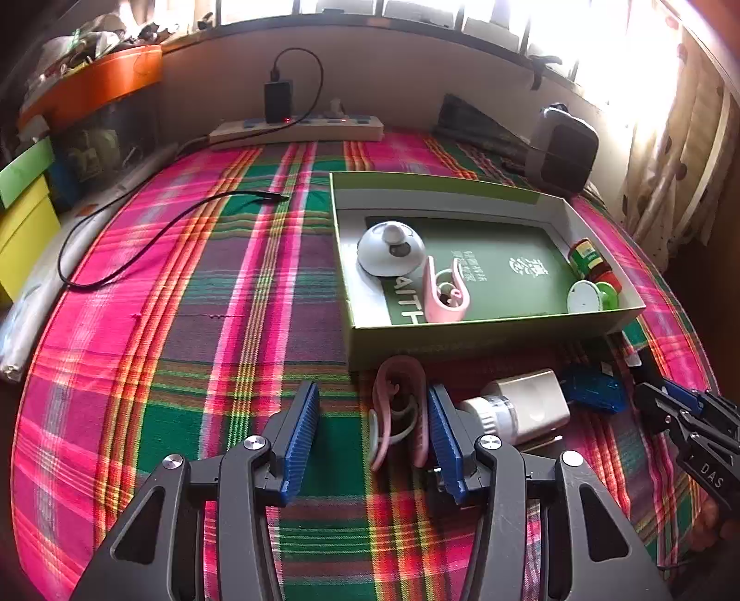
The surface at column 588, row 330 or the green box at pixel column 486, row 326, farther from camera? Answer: the surface at column 588, row 330
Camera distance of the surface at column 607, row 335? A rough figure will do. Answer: 18 cm
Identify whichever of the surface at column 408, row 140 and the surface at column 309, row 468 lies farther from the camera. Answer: the surface at column 408, row 140
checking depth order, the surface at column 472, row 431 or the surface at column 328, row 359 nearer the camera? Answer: the surface at column 472, row 431
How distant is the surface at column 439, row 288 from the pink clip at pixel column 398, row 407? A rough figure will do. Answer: 7 cm
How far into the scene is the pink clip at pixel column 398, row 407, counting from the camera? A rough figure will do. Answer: 12 cm
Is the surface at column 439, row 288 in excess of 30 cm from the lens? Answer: no
